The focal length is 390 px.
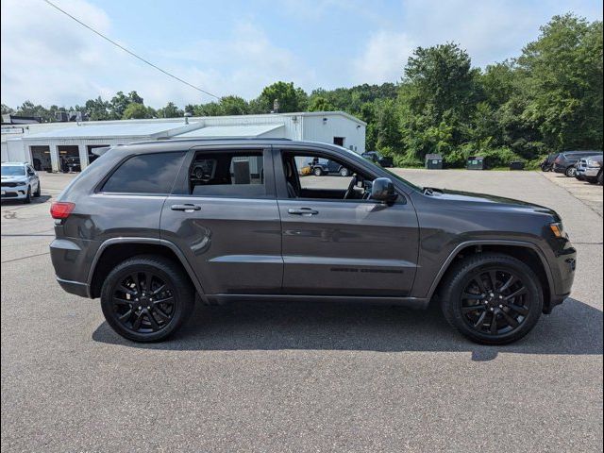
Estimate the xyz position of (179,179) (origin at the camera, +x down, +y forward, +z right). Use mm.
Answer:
(-431, 3582, -1128)

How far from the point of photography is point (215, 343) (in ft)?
11.6

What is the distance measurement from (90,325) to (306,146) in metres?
2.80

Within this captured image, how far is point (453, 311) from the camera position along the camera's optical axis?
3.42 metres

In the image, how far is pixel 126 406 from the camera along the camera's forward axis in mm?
2670

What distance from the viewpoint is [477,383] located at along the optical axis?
9.49 feet

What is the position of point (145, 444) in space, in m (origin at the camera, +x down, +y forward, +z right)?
(1.30, 2.33, -0.94)

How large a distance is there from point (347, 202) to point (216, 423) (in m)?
2.00

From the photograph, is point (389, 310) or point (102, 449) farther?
point (389, 310)

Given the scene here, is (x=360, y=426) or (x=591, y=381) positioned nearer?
(x=360, y=426)

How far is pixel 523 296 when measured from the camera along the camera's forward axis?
3.43 meters

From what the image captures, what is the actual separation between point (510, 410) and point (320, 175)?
3.29 m

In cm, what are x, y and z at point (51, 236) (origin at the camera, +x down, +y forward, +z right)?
(22, 853, -551)

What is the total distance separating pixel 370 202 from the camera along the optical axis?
3.43m

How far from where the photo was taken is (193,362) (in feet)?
10.5

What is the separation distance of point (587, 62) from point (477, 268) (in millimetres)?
44620

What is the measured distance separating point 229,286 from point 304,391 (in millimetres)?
1162

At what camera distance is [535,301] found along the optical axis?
11.0 ft

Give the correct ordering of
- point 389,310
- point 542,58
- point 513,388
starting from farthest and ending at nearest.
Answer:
point 542,58
point 389,310
point 513,388

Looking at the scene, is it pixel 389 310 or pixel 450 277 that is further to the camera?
pixel 389 310

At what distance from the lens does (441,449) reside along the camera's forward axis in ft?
7.43

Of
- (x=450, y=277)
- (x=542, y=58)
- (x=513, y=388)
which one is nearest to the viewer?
(x=513, y=388)

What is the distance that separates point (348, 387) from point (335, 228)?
50.0 inches
